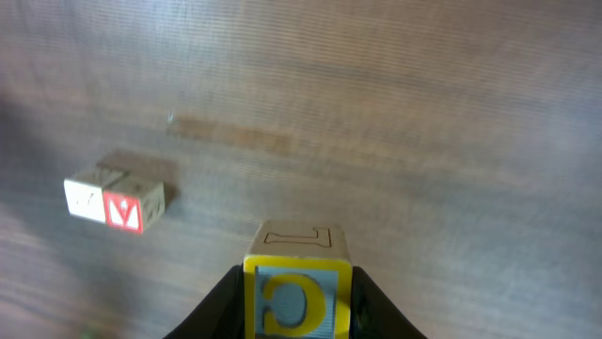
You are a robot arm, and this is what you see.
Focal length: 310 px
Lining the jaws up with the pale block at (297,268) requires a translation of 0.000 metres to the right and 0.013 metres up.
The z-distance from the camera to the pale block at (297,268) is 0.081 metres.
